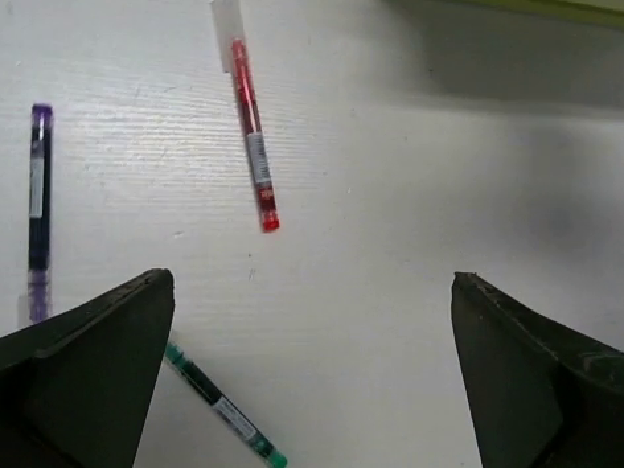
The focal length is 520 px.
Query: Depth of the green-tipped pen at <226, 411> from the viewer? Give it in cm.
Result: 29.5
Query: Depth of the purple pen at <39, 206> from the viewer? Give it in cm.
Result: 26.5
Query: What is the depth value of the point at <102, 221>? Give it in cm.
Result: 28.2
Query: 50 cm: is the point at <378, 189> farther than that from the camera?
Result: No
